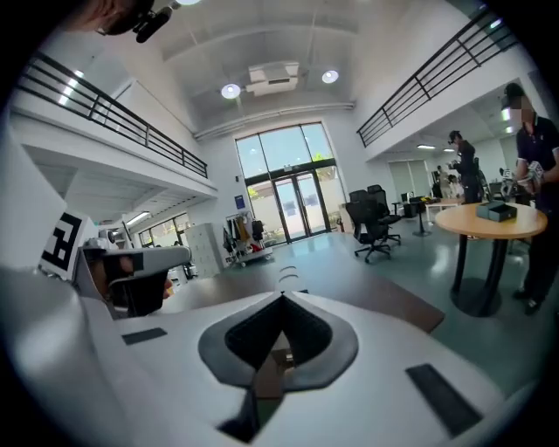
Q: Length of the straight line joining the surface at <330, 202> and the surface at <234, 252>? I need it in m. Reply in plain English.
A: The estimated distance from the surface at <234, 252> to the surface at <330, 202> is 3.96 meters.
Q: Along the viewing direction, how far away is the surface at <204, 217>? I need it in m. Reply in plain English.
A: The surface at <204, 217> appears at a camera distance of 4.43 meters.
Q: I want to know how far the surface at <214, 182> is from the camera. I need it in m. Reply in plain English.
A: As far as I can tell, the surface at <214, 182> is 4.38 meters from the camera.
Q: How far would I have to move to get from the surface at <204, 217> to the surface at <173, 238> in a straight line? I need it in m. Reply in plain English.
A: The estimated distance from the surface at <173, 238> to the surface at <204, 217> is 1.90 meters.
Q: Depth reading at the surface at <234, 252>? I need it in m. Reply in plain English.
A: Along the camera's viewing axis, the surface at <234, 252> is 4.08 meters out.
Q: How distant is the surface at <214, 182> from the surface at <373, 243>? I need it in m. Reply in plain English.
A: The surface at <373, 243> and the surface at <214, 182> are 5.02 meters apart.
